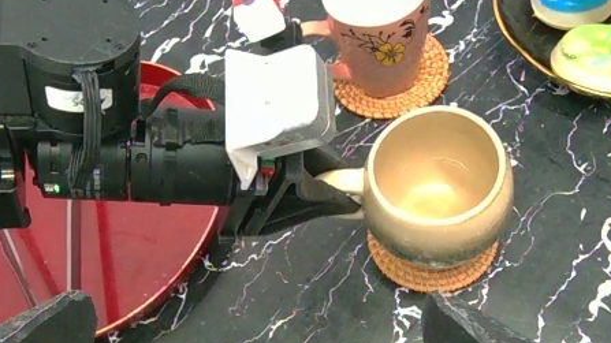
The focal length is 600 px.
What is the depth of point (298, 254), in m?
0.487
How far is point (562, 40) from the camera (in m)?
0.476
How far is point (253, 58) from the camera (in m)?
0.273
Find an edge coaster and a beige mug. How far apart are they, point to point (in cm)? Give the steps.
Edge coaster: at (379, 108), depth ≈ 52.7 cm
Beige mug: at (431, 186), depth ≈ 43.2 cm
Offset across the image ≈ 8.0 cm
Depth offset = 52.7 − 43.2 = 9.5 cm
Total distance = √(offset across the image² + depth offset²) = √(8.0² + 9.5²) = 12.4 cm
